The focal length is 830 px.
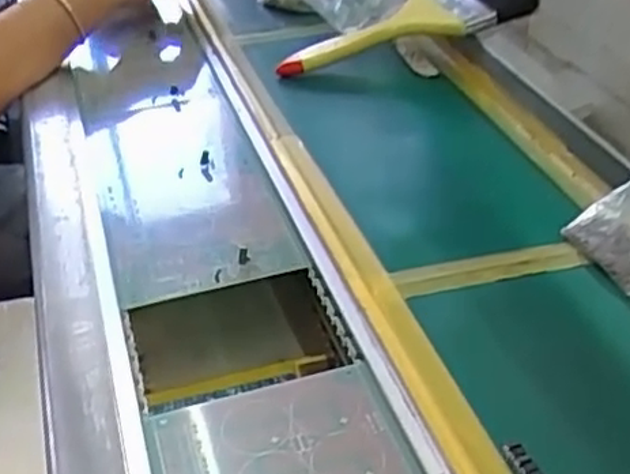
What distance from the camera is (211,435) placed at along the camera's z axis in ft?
1.352

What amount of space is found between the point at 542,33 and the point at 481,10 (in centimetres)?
14.5

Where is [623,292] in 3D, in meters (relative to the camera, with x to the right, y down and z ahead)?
(0.176, 0.032, 0.475)

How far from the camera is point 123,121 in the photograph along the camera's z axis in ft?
2.484

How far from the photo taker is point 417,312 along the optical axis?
474mm

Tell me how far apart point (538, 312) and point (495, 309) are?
2.3 cm

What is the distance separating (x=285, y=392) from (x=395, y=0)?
0.462 metres

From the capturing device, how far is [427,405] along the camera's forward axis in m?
0.411

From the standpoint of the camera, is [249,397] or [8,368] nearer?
[249,397]

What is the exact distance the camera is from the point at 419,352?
0.435m

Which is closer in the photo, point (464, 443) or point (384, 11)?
point (464, 443)

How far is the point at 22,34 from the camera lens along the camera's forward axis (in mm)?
720

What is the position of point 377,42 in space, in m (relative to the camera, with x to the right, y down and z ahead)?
(0.053, -0.163, 0.709)

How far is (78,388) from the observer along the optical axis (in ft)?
1.402

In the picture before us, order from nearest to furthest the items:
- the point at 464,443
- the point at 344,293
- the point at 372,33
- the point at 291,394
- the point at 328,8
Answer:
the point at 464,443, the point at 291,394, the point at 344,293, the point at 372,33, the point at 328,8

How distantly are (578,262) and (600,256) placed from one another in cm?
1.3

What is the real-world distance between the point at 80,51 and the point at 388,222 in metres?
0.446

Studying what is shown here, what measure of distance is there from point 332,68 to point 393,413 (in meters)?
0.375

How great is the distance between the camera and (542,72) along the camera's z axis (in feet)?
2.608

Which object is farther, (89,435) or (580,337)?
(580,337)

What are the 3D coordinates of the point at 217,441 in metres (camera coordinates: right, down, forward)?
(-0.049, 0.103, 0.410)

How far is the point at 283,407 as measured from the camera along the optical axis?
429 millimetres

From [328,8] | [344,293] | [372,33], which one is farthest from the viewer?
[328,8]
